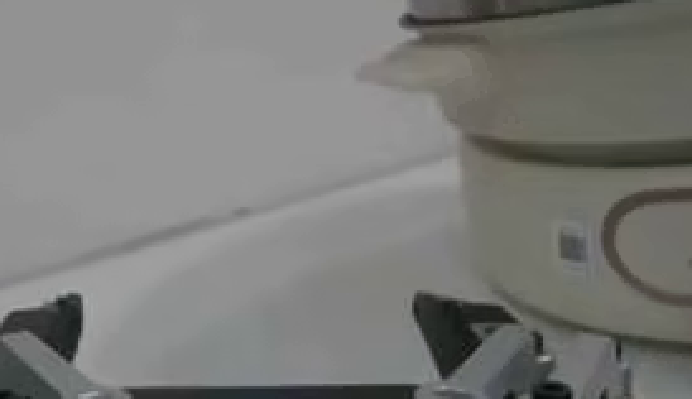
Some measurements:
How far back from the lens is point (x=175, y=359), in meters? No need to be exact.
Roughly 0.51 m from the viewpoint.

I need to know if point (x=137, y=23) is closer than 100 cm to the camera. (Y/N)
Y

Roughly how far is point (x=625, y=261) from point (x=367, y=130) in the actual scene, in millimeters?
Roughly 402 mm in a straight line.

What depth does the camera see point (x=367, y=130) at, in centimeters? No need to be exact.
That's 76 cm.

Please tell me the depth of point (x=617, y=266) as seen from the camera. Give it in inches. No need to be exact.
Around 15 in.

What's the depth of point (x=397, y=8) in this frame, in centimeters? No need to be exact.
I'd estimate 73 cm.

